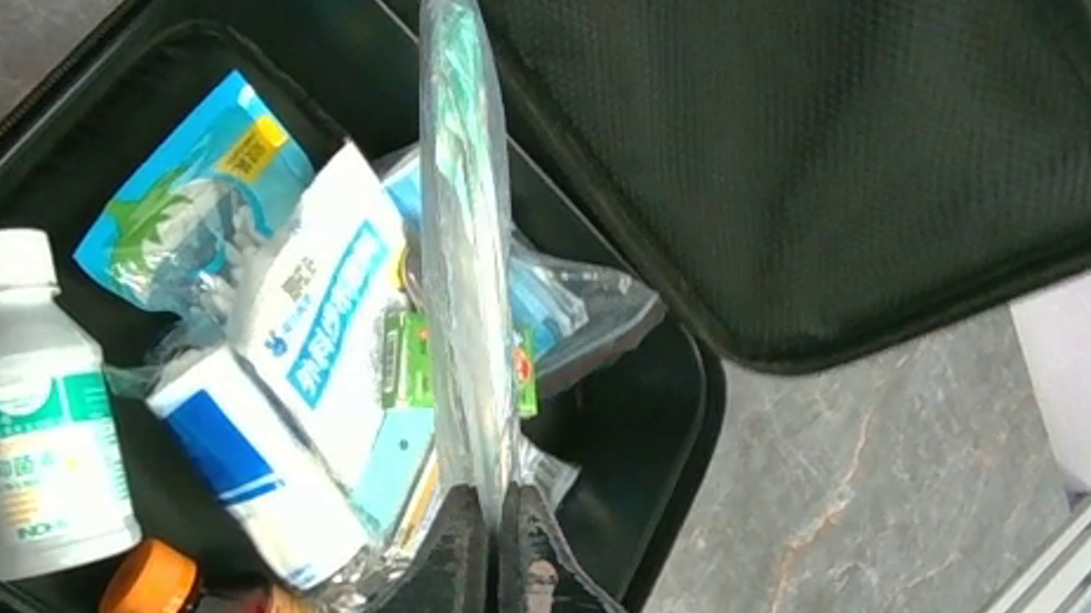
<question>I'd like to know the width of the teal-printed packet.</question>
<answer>4.6 cm.</answer>
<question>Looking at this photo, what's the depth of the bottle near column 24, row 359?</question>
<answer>28.8 cm.</answer>
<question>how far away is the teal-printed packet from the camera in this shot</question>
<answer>34.9 cm.</answer>
